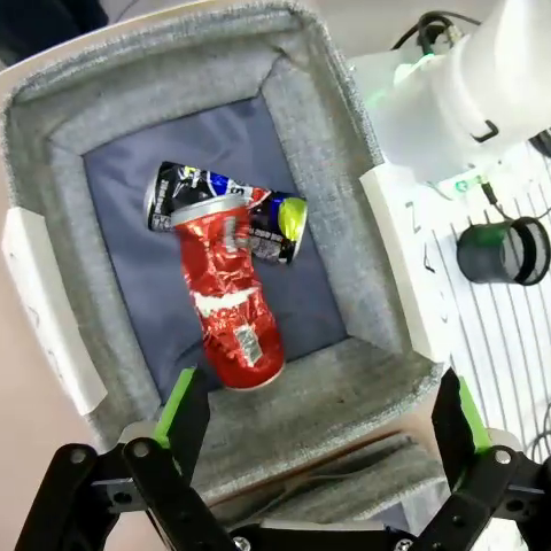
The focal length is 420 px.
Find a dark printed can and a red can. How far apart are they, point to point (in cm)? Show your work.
Dark printed can: at (279, 212), depth ≈ 28.5 cm
Red can: at (242, 344), depth ≈ 27.2 cm
Gap in the image plane ≈ 9.2 cm
Depth gap = 28.5 − 27.2 = 1.3 cm
Straight-line distance = √(gap in the image plane² + depth gap²) = √(9.2² + 1.3²) = 9.3 cm
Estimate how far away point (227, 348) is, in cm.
27.1
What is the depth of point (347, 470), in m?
0.325
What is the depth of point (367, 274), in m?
0.322
